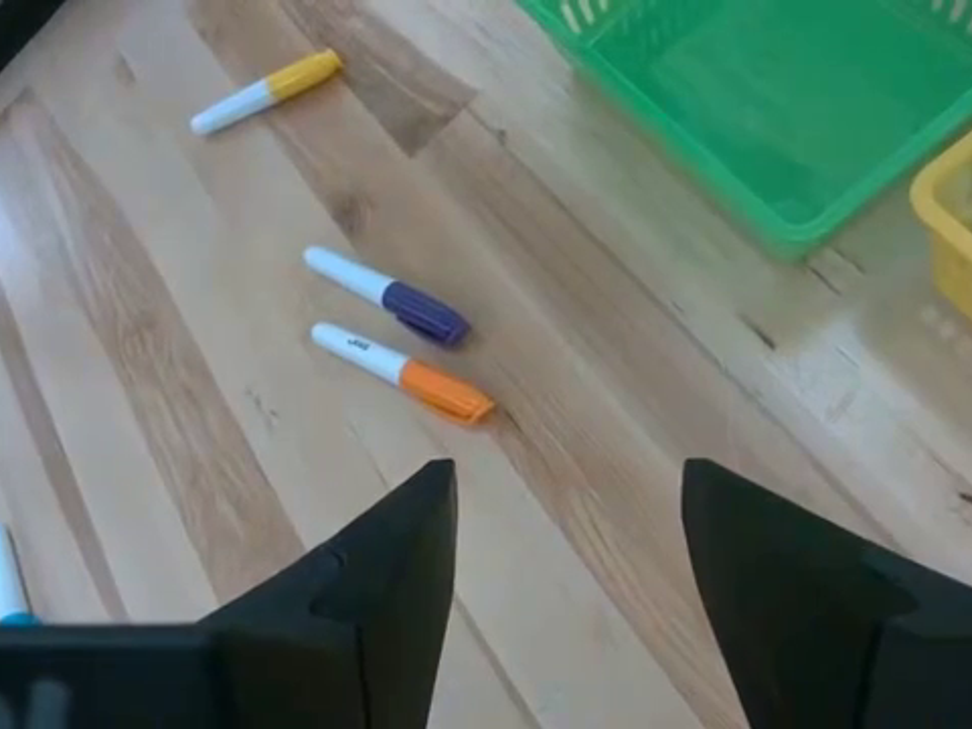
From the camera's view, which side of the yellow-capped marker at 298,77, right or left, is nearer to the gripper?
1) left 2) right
2
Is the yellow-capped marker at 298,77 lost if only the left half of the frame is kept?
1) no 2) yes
1
